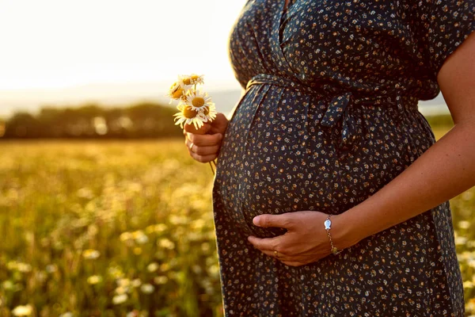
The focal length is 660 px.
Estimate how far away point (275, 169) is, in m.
1.11
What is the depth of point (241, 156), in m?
1.17
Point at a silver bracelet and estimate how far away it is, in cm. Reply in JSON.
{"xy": [328, 230], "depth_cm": 105.1}
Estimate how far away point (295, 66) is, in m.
1.10
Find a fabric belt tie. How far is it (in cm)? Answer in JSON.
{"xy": [341, 105], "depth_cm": 107.8}
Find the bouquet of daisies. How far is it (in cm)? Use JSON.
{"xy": [192, 104], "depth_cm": 118.6}
